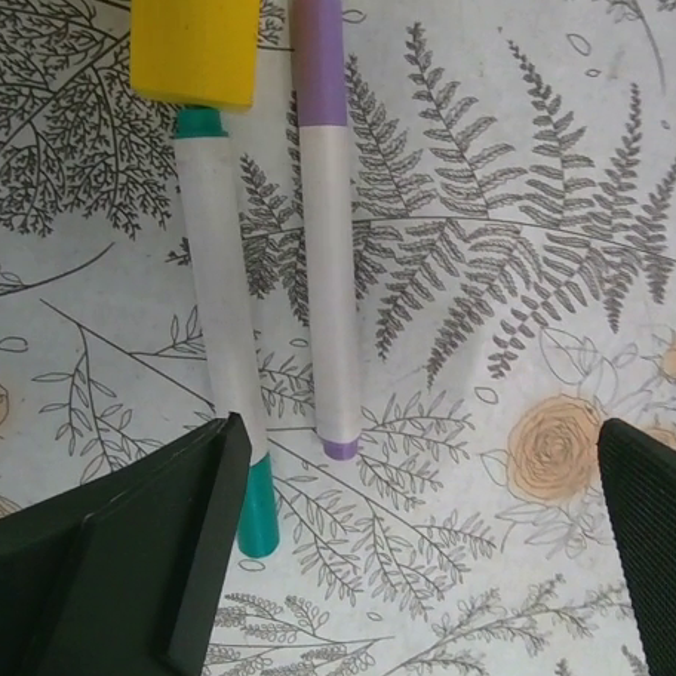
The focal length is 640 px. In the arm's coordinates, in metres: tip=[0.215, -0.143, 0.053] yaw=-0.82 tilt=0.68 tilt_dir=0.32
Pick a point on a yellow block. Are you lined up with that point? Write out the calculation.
Yellow block: pixel (196, 18)
Where the gripper would land, going straight down: (370, 369)
Error right in the image ≈ -0.041 m
Error up in the image ≈ 0.088 m
Image right, in the arm's axes = (cos(yaw), sin(yaw)) = (cos(-0.82), sin(-0.82)) = (0.682, -0.731)
Image up, in the arm's axes = (-sin(yaw), cos(yaw)) = (0.731, 0.682)
Move = error right × image right + error up × image up = -0.041 × (0.682, -0.731) + 0.088 × (0.731, 0.682) = (0.036, 0.090) m
New position = tip + move = (0.215, -0.143) + (0.036, 0.090) = (0.251, -0.053) m
Distance to move = √(0.036² + 0.090²) = 0.097 m
Lined up (within 0.02 m)? 0.097 ≥ 0.02, so no
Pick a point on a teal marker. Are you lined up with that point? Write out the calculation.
Teal marker: pixel (205, 148)
Where the gripper would land, going straight down: (370, 369)
Error right in the image ≈ -0.042 m
Error up in the image ≈ 0.062 m
Image right, in the arm's axes = (cos(yaw), sin(yaw)) = (cos(-0.82), sin(-0.82)) = (0.682, -0.731)
Image up, in the arm's axes = (-sin(yaw), cos(yaw)) = (0.731, 0.682)
Move = error right × image right + error up × image up = -0.042 × (0.682, -0.731) + 0.062 × (0.731, 0.682) = (0.017, 0.073) m
New position = tip + move = (0.215, -0.143) + (0.017, 0.073) = (0.232, -0.070) m
Distance to move = √(0.017² + 0.073²) = 0.075 m
Lined up (within 0.02 m)? 0.075 ≥ 0.02, so no
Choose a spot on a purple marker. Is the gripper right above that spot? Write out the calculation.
Purple marker: pixel (340, 442)
Where the gripper would land, going straight down: (370, 369)
Error right in the image ≈ -0.011 m
Error up in the image ≈ -0.018 m
Image right, in the arm's axes = (cos(yaw), sin(yaw)) = (cos(-0.82), sin(-0.82)) = (0.682, -0.731)
Image up, in the arm's axes = (-sin(yaw), cos(yaw)) = (0.731, 0.682)
Move = error right × image right + error up × image up = -0.011 × (0.682, -0.731) + (-0.018) × (0.731, 0.682) = (-0.021, -0.004) m
New position = tip + move = (0.215, -0.143) + (-0.021, -0.004) = (0.194, -0.147) m
Distance to move = √((-0.021)² + (-0.004)²) = 0.021 m
Lined up (within 0.02 m)? 0.021 ≥ 0.02, so no
